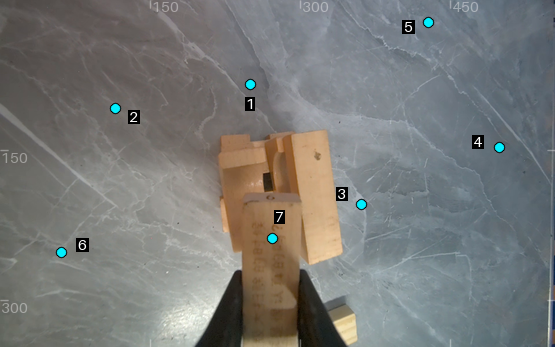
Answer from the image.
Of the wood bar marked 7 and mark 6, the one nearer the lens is the wood bar marked 7.
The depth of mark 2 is 15 cm.
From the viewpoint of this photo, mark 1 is 18 cm away.
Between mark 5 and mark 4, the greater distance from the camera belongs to mark 4.
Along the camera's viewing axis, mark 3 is 22 cm out.
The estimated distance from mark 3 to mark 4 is 25 cm.
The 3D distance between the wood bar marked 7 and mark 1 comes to 14 cm.
